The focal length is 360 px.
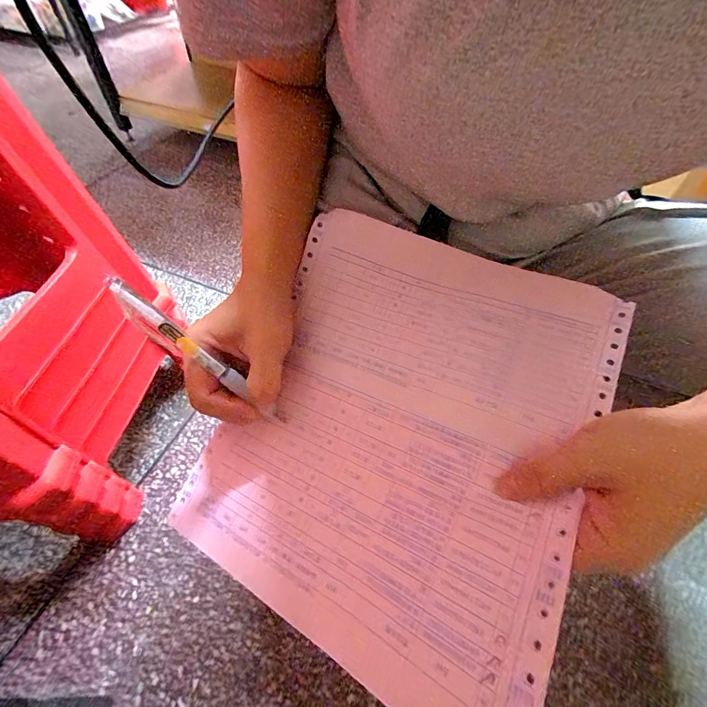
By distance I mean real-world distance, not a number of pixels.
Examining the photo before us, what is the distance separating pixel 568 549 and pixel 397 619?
93 mm

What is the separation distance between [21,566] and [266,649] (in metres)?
0.324

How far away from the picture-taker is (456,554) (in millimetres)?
190

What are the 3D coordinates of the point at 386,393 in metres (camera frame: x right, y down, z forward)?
(0.023, 0.028, 0.251)

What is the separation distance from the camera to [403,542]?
20.7 cm

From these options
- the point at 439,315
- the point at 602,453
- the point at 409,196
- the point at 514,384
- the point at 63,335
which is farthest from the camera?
the point at 63,335

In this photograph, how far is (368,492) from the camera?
0.756ft

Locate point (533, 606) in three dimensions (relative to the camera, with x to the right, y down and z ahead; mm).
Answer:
(82, 115, 163)

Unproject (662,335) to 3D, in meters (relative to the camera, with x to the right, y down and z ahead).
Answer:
(0.225, -0.013, 0.260)

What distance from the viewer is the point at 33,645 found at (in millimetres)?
401

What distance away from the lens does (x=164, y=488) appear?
0.508m

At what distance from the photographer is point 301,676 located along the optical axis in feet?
1.292

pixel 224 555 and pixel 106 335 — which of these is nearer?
pixel 224 555

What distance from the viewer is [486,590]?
173mm

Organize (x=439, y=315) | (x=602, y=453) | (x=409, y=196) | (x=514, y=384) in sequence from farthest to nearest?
(x=409, y=196) > (x=439, y=315) > (x=514, y=384) > (x=602, y=453)

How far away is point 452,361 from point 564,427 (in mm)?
77

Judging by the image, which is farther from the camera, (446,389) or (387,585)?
(446,389)

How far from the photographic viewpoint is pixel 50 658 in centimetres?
39.6

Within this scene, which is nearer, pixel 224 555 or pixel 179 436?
pixel 224 555

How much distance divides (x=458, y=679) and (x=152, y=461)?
19.83 inches

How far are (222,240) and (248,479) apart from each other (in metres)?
0.742

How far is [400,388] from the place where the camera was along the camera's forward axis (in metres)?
0.249

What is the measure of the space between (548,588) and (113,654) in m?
0.485
